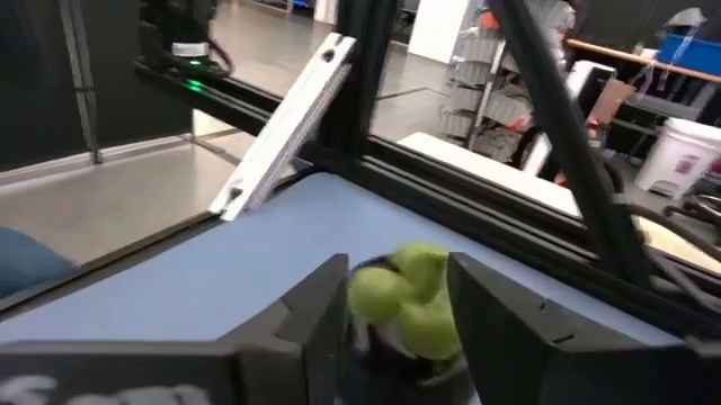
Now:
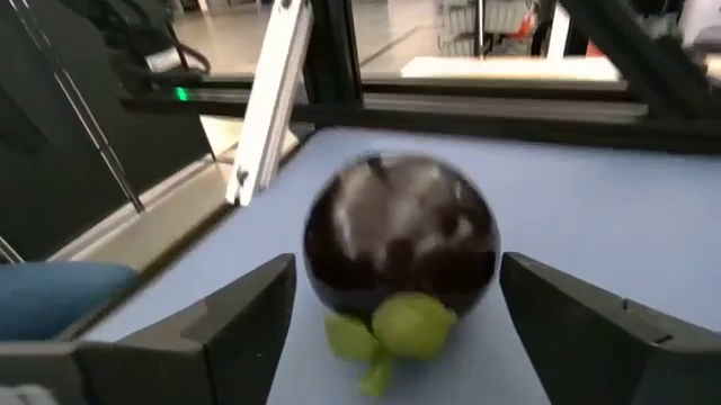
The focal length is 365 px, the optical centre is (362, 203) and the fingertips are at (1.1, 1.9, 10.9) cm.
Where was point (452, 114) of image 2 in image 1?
[438, 200]
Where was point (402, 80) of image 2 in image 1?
[404, 151]
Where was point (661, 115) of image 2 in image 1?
[605, 268]
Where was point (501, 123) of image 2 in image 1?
[476, 223]
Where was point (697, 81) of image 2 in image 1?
[634, 250]
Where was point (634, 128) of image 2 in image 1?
[583, 270]
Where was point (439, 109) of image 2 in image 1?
[428, 192]
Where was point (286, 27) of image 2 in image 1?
[322, 76]
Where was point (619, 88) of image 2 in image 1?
[575, 224]
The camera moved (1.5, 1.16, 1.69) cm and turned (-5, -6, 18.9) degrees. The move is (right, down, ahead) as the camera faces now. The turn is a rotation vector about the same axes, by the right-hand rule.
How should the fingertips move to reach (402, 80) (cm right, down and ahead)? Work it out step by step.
Same point in image 1: (404, 151)
Lens distortion: small
With the camera's turn undone = (404, 151) rotated by (5, 6, -18.9) degrees = (419, 100)
Disparity in y = 100 - 80 = 20 px
Pixels from centre = 100 - 203 = -103 px
Depth = (focal length * move down - pixels from centre * move ahead) / disparity = (365 * 1.16 - (-103) * 1.69) / 20 = (423.4 - (-174.07)) / 20 = 597.47 / 20 = 29.9 cm
Right of the camera = (x - centre x) * depth / focal length = (402 - 362) * 29.9 / 365 = 3.3 cm
Down from the camera = (y - centre y) * depth / focal length = (80 - 203) * 29.9 / 365 = -10.1 cm
Offset = (right, down, depth) - fingertips = (3.3, -10.1, 29.9) - (1.1, 1.9, 10.9) = (2.2, -12.0, 19.0) cm
If I closed now, would that point be between the fingertips? no
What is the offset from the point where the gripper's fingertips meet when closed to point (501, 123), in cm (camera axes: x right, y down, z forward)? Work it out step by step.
Same point in image 1: (476, 223)
Lens distortion: small, but the point shifts too little to triangulate reliably
Estimated depth ≈ 21.8 cm
Right of the camera = (x - centre x) * depth / focal length = (501 - 362) * 21.8 / 365 = 8.3 cm
Down from the camera = (y - centre y) * depth / focal length = (123 - 203) * 21.8 / 365 = -4.8 cm
Offset = (right, down, depth) - fingertips = (8.3, -4.8, 21.8) - (1.1, 1.9, 10.9) = (7.2, -6.7, 10.9) cm
If I closed now, would that point be between the fingertips? no
